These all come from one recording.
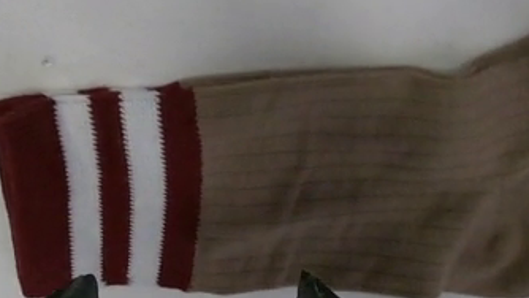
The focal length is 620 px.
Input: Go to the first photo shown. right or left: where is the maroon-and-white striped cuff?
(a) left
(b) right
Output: a
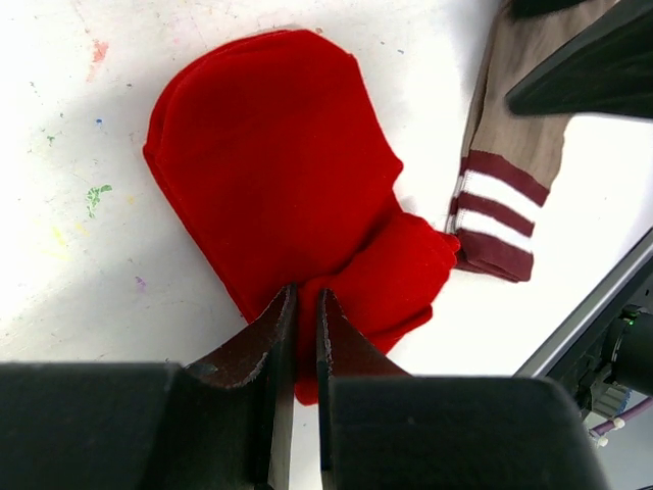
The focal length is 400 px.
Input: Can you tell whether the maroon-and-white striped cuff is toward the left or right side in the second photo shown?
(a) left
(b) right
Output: b
